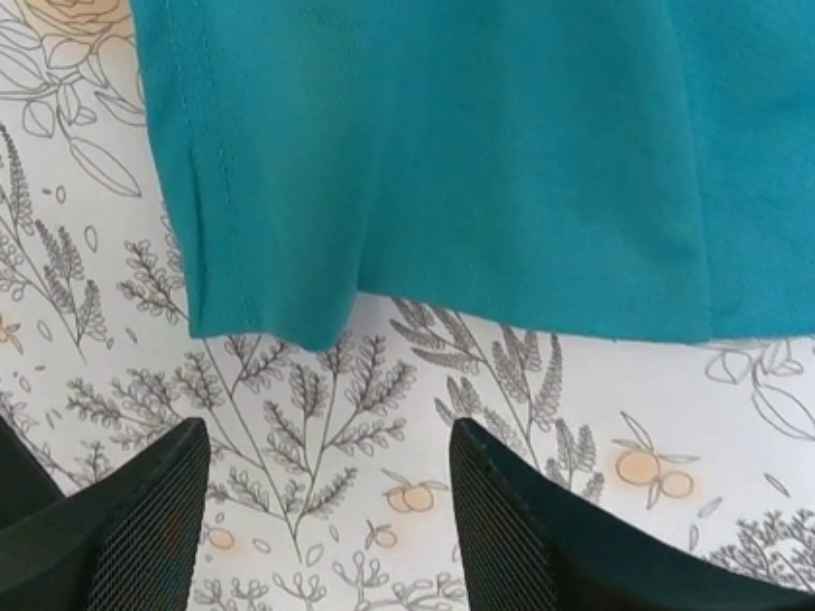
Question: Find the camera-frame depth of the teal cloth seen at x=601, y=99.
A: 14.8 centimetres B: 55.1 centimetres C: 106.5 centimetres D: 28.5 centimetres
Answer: A: 14.8 centimetres

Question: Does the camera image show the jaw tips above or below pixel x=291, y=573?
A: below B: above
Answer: B: above

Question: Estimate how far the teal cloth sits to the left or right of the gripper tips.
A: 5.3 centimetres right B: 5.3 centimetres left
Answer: A: 5.3 centimetres right

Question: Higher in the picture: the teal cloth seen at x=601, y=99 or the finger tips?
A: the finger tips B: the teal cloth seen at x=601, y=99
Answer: B: the teal cloth seen at x=601, y=99

